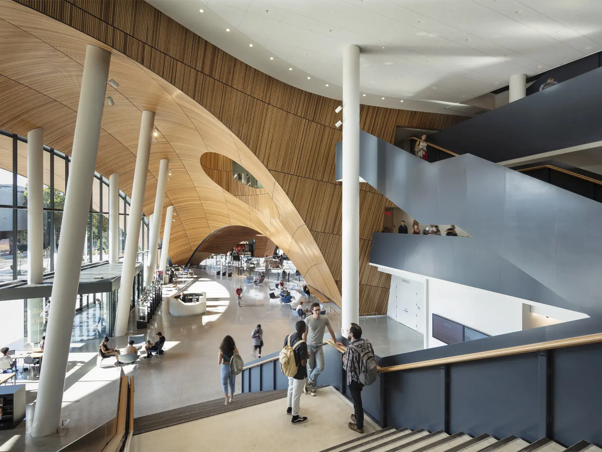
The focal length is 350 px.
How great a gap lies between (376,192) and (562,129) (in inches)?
220

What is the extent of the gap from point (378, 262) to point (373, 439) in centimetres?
853

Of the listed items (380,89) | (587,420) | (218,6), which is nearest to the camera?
(587,420)

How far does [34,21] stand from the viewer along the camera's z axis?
629 centimetres

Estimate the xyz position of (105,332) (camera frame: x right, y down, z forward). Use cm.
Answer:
(-760, 414, 1371)

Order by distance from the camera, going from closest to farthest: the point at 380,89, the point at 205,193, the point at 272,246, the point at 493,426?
the point at 493,426, the point at 380,89, the point at 205,193, the point at 272,246

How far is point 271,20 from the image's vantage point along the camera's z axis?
6.97m

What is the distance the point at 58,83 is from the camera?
31.4ft

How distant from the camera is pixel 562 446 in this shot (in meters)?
2.67

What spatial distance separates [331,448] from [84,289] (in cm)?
1018

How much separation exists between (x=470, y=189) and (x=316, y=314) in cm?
361

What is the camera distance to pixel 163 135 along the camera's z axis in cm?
1429

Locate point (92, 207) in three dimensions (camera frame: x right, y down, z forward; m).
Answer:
(-10.25, -0.91, 17.28)

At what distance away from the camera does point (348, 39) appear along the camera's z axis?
7.58 m

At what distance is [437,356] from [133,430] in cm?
365

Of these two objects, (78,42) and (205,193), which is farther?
(205,193)

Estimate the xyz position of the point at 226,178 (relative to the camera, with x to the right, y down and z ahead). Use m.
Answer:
(-4.13, -2.65, 19.48)

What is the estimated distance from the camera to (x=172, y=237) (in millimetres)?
29922

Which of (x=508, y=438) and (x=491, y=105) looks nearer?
(x=508, y=438)

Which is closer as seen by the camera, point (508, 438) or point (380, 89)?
point (508, 438)

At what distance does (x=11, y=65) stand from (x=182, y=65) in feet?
13.7

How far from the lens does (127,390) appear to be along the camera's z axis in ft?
14.9

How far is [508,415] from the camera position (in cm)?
303
